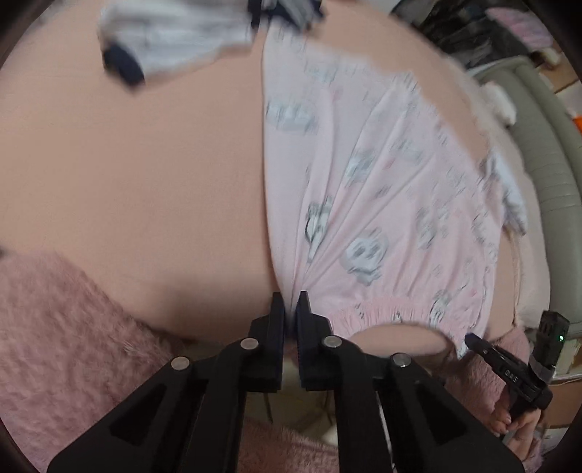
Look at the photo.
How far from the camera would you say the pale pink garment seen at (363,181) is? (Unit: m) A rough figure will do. 0.17 m
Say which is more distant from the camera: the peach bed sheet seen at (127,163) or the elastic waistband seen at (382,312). the elastic waistband
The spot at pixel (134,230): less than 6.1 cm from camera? no
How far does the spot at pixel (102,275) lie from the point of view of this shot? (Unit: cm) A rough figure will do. 11 cm
